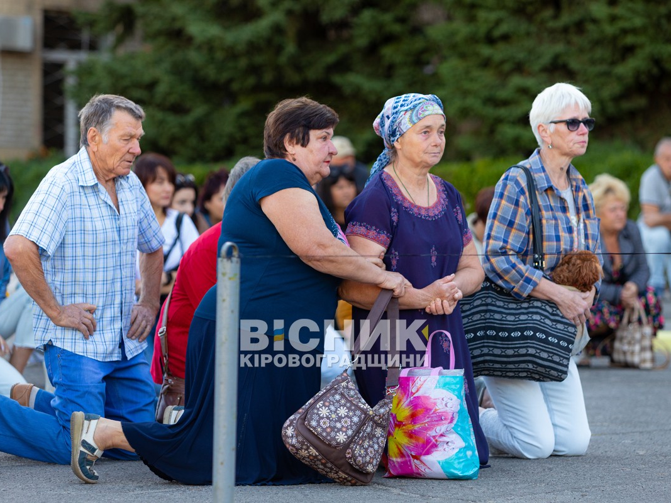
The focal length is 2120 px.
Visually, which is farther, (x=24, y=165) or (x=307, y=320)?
(x=24, y=165)

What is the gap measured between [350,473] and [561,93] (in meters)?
3.13

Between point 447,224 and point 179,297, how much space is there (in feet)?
5.70

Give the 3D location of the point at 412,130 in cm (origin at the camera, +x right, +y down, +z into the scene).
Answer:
(39, -61, 1067)

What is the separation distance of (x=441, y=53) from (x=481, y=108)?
10.8ft

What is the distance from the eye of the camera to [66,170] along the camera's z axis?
11023 mm

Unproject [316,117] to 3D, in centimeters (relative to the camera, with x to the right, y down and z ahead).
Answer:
(-9, -64, 1015)

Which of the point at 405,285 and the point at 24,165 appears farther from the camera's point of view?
the point at 24,165

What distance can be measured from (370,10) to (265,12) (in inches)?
104

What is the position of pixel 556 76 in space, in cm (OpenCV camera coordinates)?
(431, -341, 4138)

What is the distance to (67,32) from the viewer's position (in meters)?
56.7

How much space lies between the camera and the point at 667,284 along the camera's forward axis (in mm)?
33159

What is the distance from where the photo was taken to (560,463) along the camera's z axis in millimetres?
11352

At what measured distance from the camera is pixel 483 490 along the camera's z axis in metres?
9.81

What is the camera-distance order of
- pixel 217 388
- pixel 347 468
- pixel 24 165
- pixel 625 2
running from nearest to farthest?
pixel 217 388, pixel 347 468, pixel 625 2, pixel 24 165

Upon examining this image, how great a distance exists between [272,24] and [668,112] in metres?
8.89

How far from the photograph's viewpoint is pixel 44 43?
184ft

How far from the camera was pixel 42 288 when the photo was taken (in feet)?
34.7

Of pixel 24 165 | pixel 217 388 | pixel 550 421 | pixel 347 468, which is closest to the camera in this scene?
pixel 217 388

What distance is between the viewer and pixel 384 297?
10.1m

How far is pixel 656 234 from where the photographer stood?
27.2m

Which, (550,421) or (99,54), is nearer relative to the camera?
(550,421)

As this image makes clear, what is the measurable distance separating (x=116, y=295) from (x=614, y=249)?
8271mm
